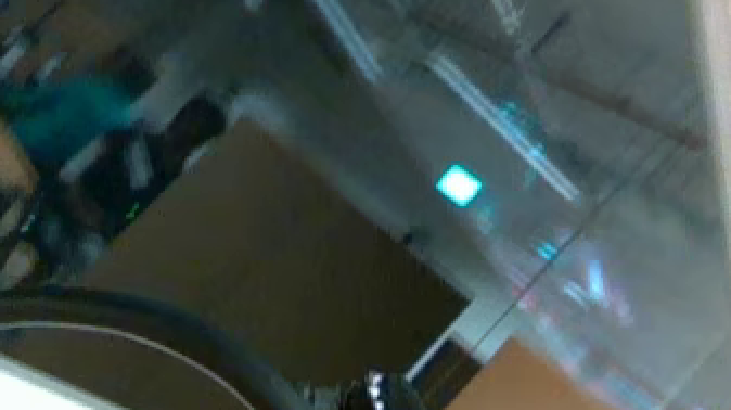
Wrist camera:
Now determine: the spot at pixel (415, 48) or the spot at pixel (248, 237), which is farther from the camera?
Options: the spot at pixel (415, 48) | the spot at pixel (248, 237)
the spot at pixel (415, 48)
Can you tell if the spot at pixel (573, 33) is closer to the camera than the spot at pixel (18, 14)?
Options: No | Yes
No
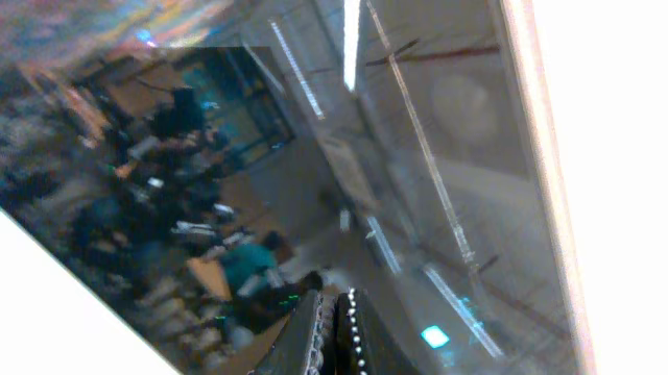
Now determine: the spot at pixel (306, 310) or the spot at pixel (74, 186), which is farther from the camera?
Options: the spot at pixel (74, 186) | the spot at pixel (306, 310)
the spot at pixel (74, 186)
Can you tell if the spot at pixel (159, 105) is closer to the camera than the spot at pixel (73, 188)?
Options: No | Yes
No
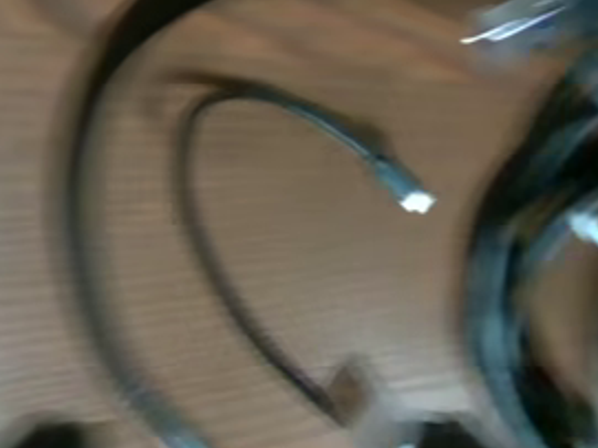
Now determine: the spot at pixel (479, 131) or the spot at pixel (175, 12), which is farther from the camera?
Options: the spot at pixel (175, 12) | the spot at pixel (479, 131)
the spot at pixel (479, 131)
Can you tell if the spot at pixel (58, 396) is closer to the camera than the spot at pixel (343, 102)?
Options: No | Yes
Yes
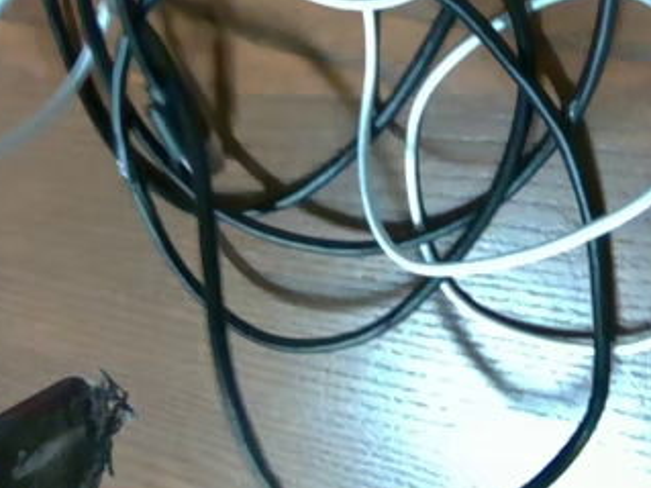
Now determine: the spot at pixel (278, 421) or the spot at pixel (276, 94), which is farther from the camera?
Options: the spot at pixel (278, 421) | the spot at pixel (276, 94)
the spot at pixel (278, 421)
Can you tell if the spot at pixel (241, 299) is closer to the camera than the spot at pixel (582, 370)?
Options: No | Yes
No
